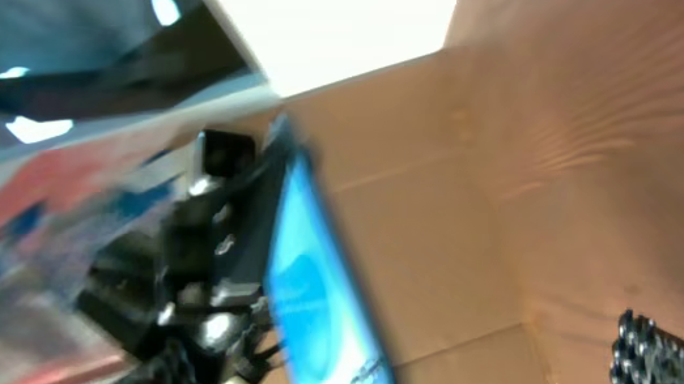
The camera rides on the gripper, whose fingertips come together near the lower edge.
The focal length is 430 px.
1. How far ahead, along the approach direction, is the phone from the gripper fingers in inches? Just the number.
1.7
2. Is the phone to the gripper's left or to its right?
left
